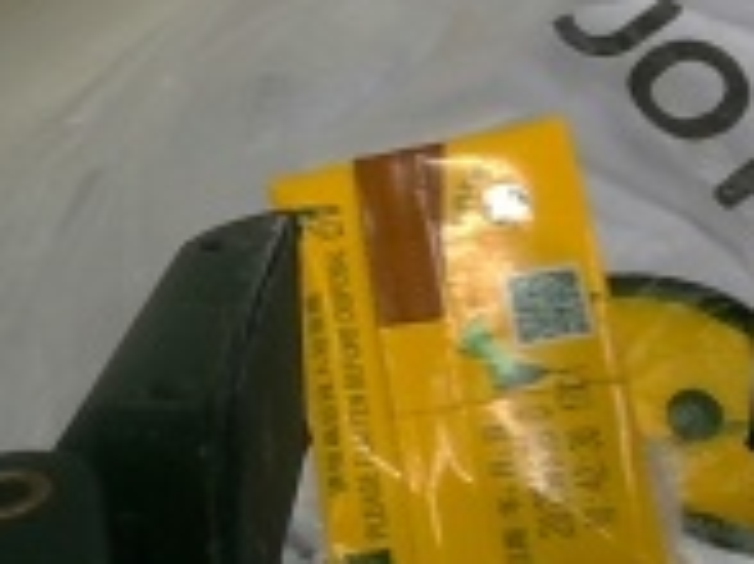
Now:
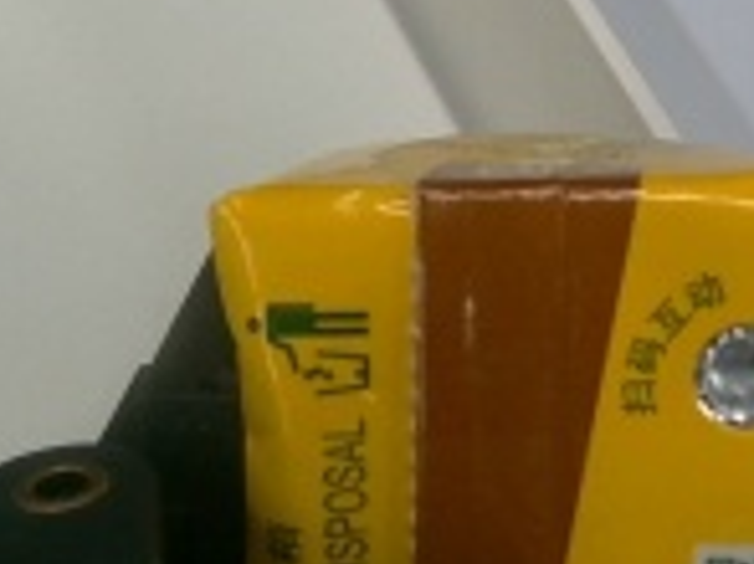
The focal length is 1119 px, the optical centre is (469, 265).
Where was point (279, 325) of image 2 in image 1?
moved
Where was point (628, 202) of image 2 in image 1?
moved
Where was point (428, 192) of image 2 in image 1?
moved
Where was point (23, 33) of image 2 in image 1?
out of view
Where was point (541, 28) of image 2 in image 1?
out of view
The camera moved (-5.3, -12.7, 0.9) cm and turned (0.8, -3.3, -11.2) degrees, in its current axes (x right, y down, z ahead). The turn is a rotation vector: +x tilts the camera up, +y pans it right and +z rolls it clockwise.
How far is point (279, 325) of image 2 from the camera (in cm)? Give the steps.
Match in image 1: it moved, so can't triangulate
Depth by eye ≈ 7.2 cm
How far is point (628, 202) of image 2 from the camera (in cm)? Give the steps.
Match in image 1: it moved, so can't triangulate
Depth by eye ≈ 6.9 cm
